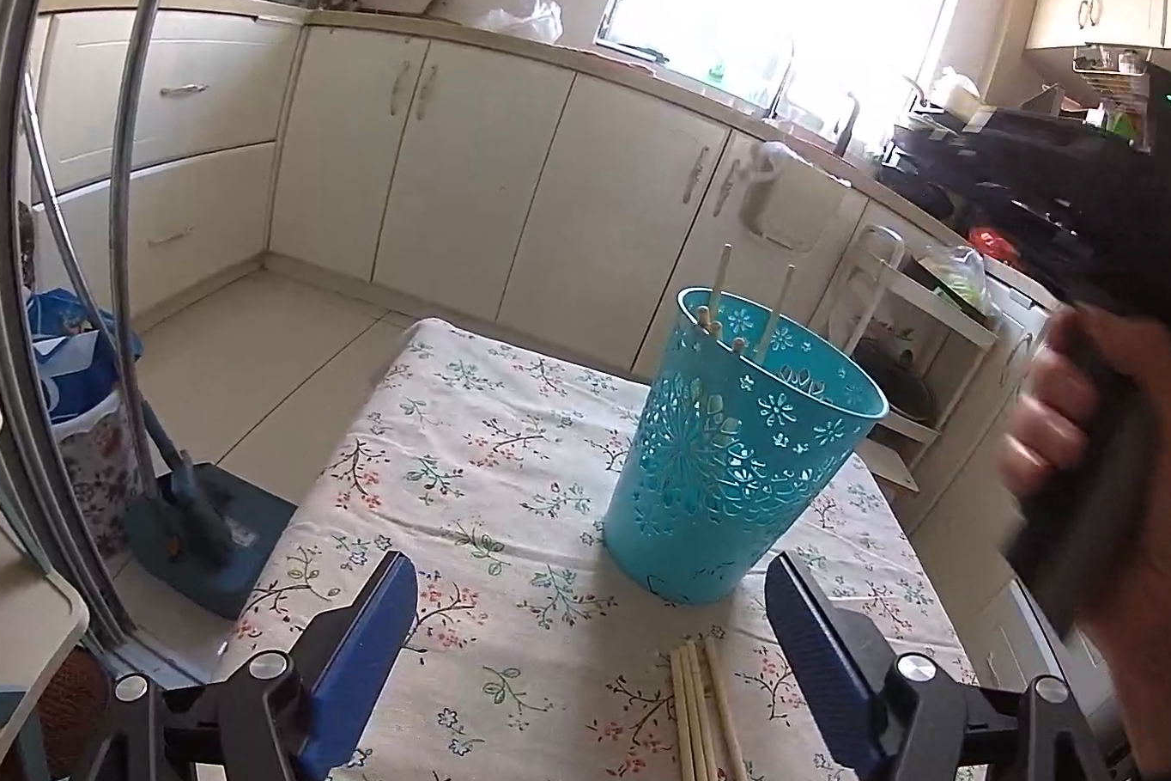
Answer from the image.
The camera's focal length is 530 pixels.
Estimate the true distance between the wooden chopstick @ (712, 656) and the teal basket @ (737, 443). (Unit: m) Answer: 0.130 m
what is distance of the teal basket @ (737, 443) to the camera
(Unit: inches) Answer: 9.6 in
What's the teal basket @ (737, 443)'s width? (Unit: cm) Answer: 10.7 cm
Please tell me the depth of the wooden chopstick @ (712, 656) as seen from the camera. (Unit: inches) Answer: 10.9 in
